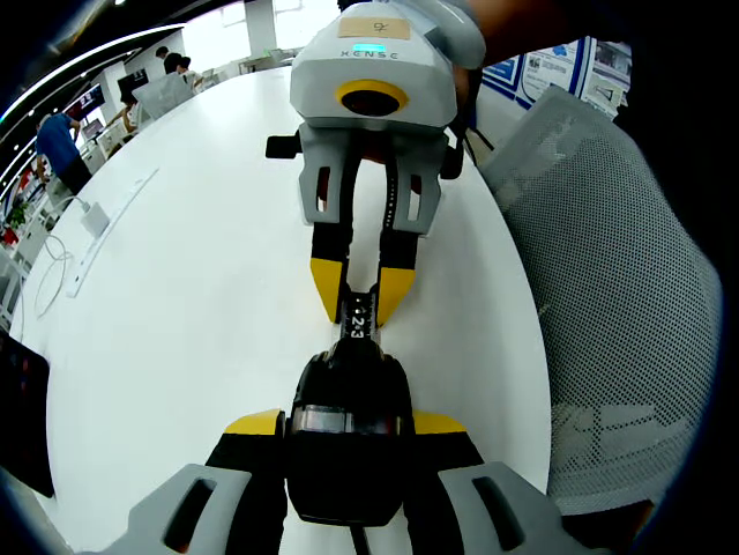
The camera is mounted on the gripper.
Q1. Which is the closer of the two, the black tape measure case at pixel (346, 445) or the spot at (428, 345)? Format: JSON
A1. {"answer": "black tape measure case at pixel (346, 445)"}

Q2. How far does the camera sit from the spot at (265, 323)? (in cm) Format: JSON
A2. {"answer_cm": 18}

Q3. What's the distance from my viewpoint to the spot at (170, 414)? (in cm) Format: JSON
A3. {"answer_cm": 13}

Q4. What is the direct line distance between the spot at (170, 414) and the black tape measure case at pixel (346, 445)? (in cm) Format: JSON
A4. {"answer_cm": 16}

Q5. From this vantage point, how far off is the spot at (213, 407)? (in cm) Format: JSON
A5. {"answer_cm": 14}

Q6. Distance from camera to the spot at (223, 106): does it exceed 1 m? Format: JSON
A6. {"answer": false}

